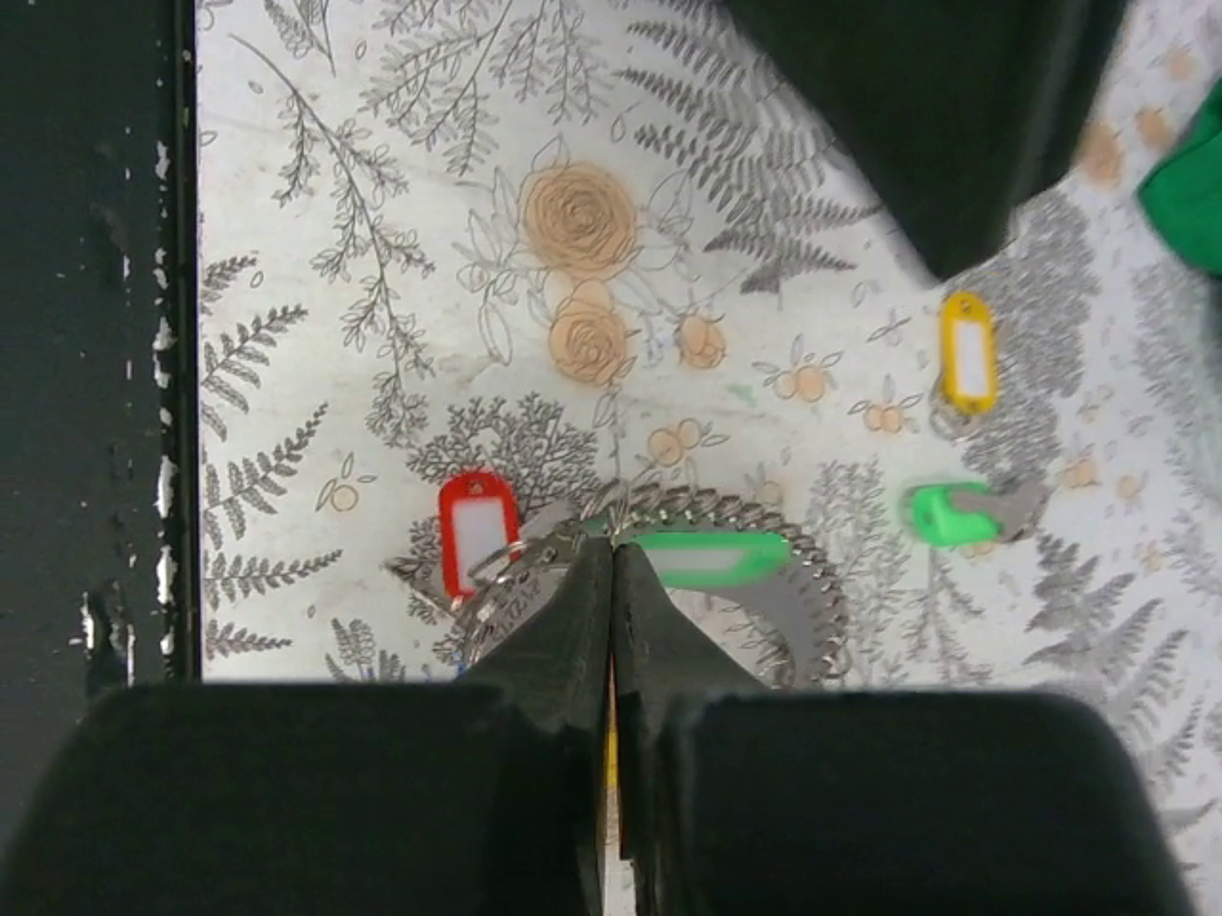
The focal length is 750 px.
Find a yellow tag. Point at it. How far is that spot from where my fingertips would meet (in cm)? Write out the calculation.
Where the fingertips would meet: pixel (614, 560), depth ≈ 14.9 cm
Yellow tag: pixel (969, 357), depth ≈ 28.2 cm
Ahead = object depth - fingertip depth = 28.2 - 14.9 = 13.3 cm
Right of the fingertips ≈ 13.4 cm
Down from the fingertips ≈ -6.0 cm
Straight-line distance = √(ahead² + right² + down²) = √(13.3² + 13.4² + (-6.0)²) = 19.8 cm
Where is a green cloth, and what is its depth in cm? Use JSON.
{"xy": [1180, 191], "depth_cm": 31.9}
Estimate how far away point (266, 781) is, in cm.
3.2
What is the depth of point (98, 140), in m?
0.20
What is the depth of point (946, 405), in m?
0.28
